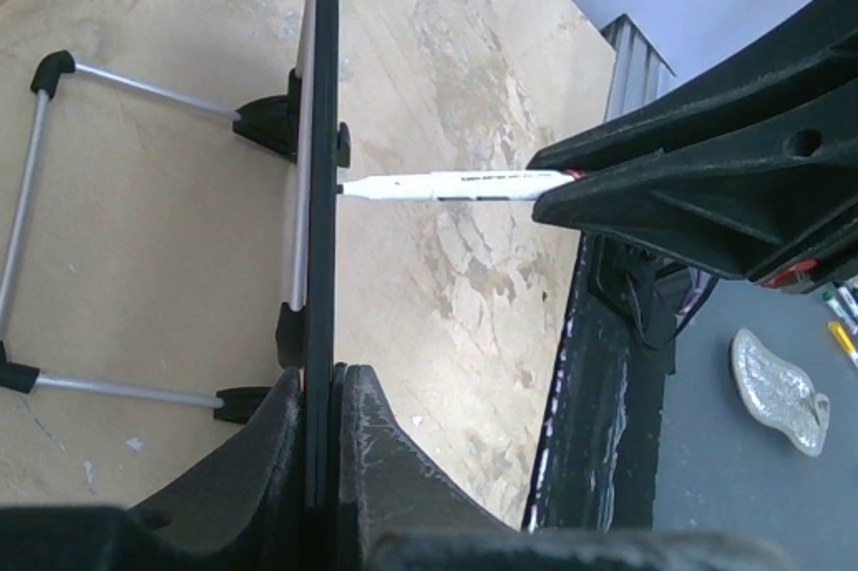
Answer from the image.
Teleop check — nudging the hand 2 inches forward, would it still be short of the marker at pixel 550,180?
Yep.

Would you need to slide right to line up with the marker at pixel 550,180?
Yep.

